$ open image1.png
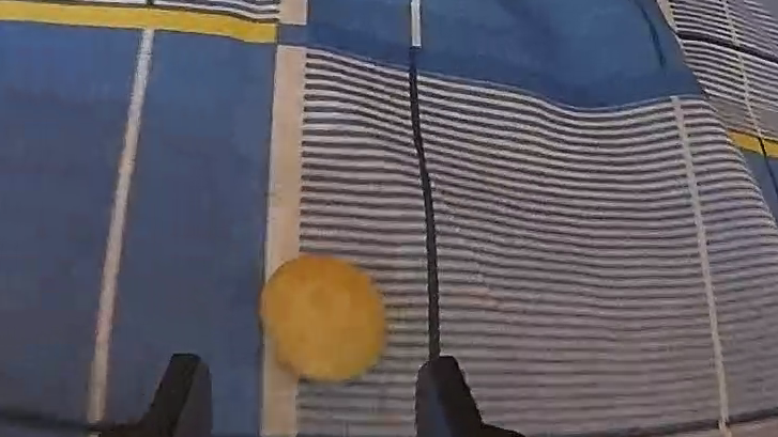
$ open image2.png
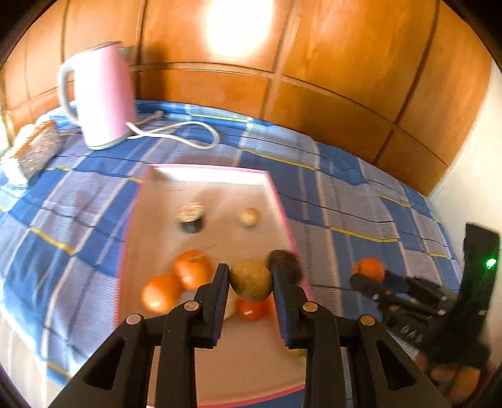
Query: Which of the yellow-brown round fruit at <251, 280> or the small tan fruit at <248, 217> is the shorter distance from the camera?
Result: yellow-brown round fruit
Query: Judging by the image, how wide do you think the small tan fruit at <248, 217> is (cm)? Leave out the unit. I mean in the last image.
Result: 2.6
